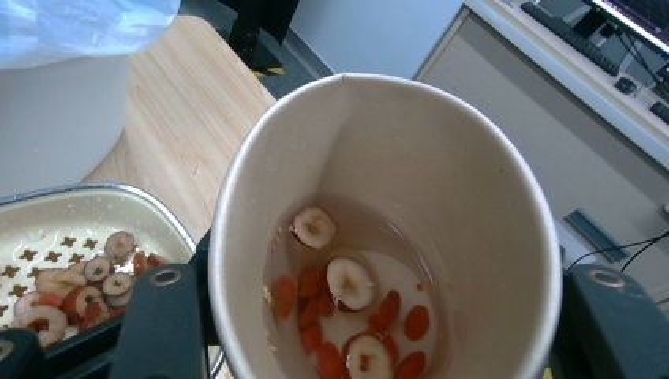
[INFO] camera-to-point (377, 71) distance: 1581 mm
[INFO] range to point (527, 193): 76 mm
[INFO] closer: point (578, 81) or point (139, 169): point (139, 169)
